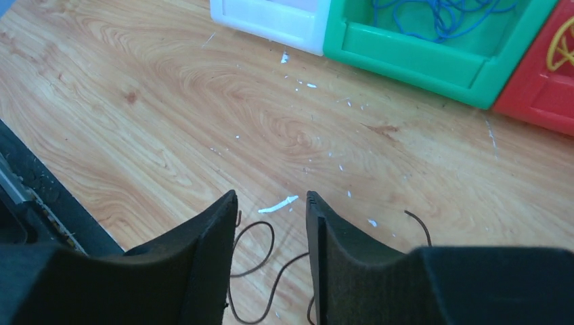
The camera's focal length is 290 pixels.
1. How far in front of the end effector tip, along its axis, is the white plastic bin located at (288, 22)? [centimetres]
15.3cm.
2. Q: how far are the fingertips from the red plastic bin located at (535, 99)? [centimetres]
15.8cm.
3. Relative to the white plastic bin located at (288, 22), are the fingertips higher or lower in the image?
Lower.
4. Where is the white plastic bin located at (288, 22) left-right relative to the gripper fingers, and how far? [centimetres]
Right 0.8cm.
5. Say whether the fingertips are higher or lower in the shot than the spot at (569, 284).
Higher.
